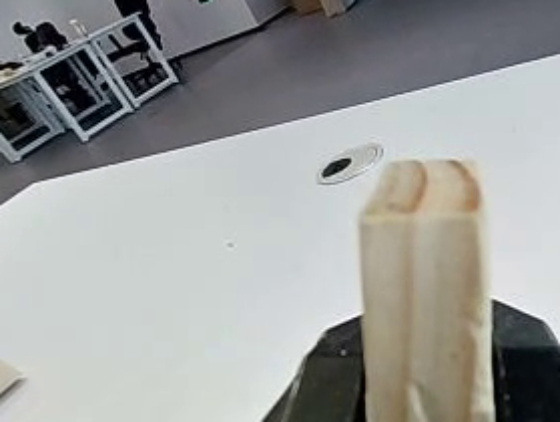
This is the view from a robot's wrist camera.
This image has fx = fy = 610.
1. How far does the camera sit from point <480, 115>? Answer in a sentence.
It's roughly 46.5 cm from the lens.
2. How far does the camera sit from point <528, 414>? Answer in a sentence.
It's roughly 5.8 cm from the lens.
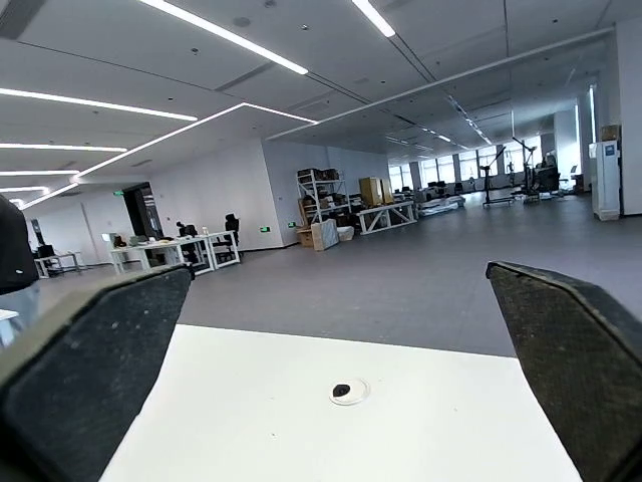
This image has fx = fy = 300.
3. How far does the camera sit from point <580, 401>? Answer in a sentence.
It's roughly 6.5 cm from the lens.
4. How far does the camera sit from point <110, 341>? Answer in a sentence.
It's roughly 6.6 cm from the lens.
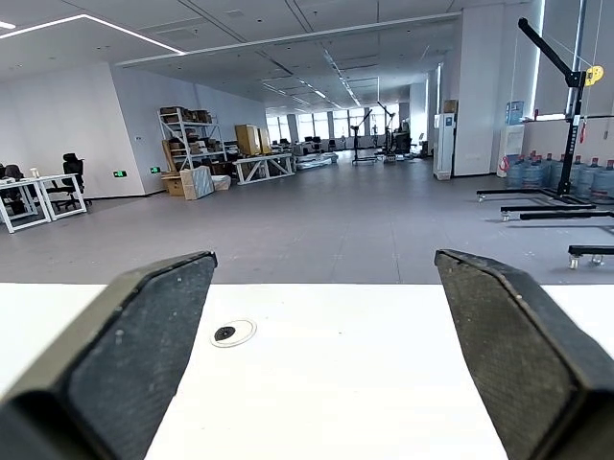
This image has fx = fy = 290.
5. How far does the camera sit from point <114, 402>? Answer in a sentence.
It's roughly 6.1 cm from the lens.
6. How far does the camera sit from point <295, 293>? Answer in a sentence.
It's roughly 47.0 cm from the lens.
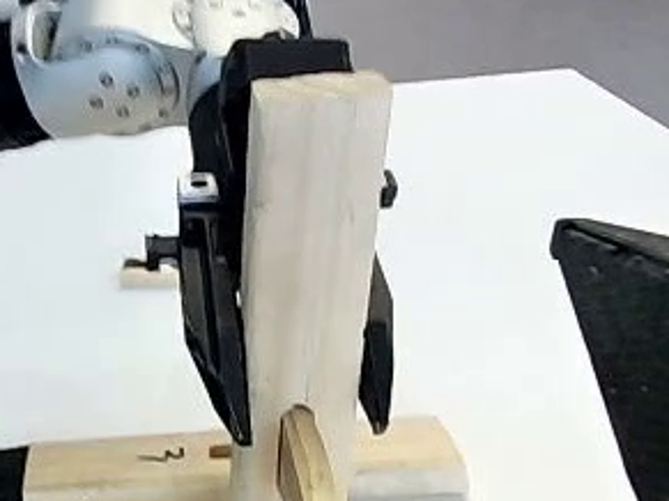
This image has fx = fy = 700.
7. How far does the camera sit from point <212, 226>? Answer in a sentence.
It's roughly 22.3 cm from the lens.
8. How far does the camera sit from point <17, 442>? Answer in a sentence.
It's roughly 37.1 cm from the lens.
